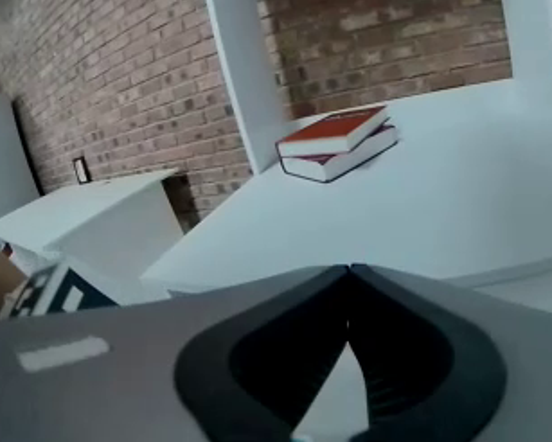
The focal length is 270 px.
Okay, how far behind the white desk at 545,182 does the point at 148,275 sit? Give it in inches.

Approximately 6 inches.

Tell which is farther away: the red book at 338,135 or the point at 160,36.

The point at 160,36.

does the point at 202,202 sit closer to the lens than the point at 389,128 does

No.

